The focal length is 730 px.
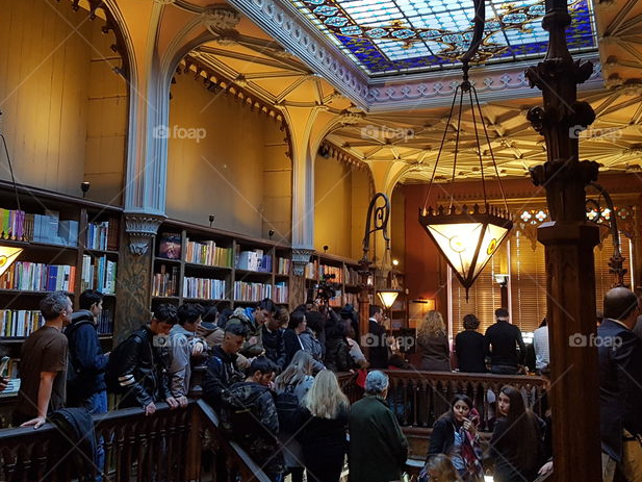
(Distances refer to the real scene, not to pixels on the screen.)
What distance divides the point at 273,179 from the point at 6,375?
6.63 meters

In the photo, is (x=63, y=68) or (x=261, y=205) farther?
(x=261, y=205)

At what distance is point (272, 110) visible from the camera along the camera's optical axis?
12.2 metres

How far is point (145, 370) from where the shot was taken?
5.21 metres

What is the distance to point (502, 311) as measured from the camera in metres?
9.94

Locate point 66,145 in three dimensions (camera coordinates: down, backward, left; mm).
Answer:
(-1097, -8463, 2893)

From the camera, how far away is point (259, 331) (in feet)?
24.9

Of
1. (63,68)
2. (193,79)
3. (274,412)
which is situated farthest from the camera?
(193,79)

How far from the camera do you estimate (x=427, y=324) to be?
31.7 ft

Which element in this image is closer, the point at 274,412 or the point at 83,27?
the point at 274,412

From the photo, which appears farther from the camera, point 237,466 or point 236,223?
point 236,223

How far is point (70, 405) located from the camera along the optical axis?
5193 millimetres

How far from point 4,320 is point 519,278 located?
43.6 feet

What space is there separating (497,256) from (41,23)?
12.6 m

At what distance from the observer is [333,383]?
5.48 metres

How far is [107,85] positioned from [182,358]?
4.26 meters

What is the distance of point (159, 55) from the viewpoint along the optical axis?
28.2 ft

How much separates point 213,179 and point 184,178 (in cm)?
81

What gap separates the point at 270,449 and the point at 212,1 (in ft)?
17.0

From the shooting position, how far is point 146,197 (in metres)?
8.47

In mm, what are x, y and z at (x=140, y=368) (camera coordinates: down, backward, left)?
(871, -5199, 1237)

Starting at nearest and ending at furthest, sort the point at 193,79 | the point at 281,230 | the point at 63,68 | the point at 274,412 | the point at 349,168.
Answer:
1. the point at 274,412
2. the point at 63,68
3. the point at 193,79
4. the point at 281,230
5. the point at 349,168

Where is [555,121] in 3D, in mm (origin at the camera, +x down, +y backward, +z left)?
(-394, -2350, -773)
